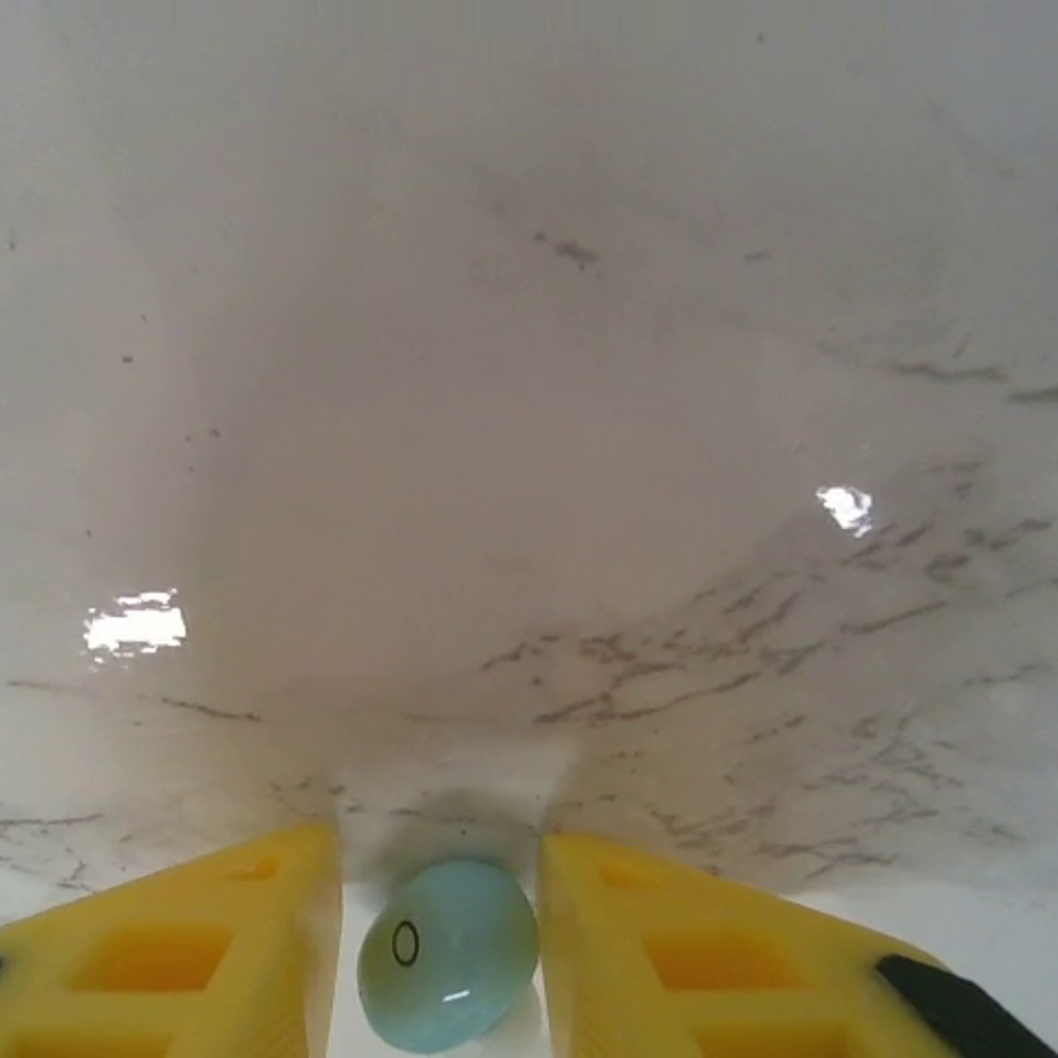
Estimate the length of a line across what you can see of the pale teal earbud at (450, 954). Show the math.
True size: about 1.9 cm
Edges: (358, 954), (536, 954)
Size in the image = 536 - 358 = 178 px
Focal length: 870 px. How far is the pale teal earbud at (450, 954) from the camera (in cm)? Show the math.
Distance = focal length * true size / size in the image = 870 * 1.9 / 178 = 9.3 cm
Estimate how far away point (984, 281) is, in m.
0.061
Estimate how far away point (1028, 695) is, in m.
0.078
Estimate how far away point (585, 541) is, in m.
0.074
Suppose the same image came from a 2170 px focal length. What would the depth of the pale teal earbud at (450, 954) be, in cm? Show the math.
Distance = focal length * true size / size in the image = 2170 * 1.9 / 178 = 23.2 cm
